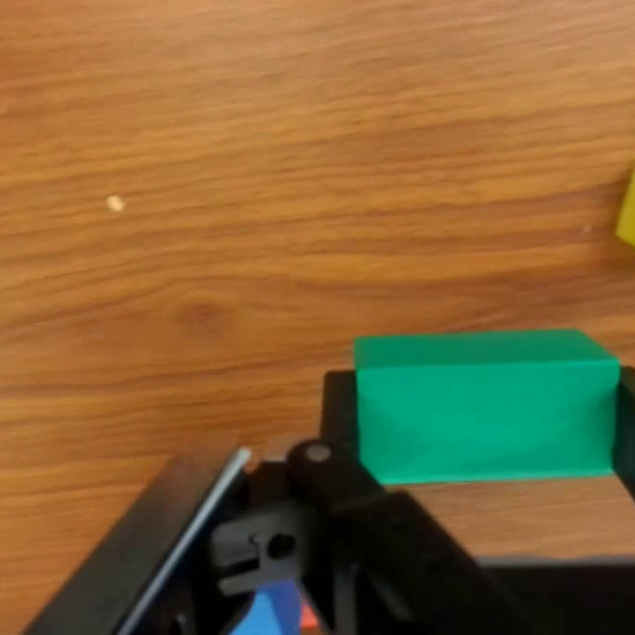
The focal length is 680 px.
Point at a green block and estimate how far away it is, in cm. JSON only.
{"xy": [487, 426], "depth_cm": 15.8}
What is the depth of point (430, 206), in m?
0.242
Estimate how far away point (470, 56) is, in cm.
22.8
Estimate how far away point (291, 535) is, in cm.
11.6
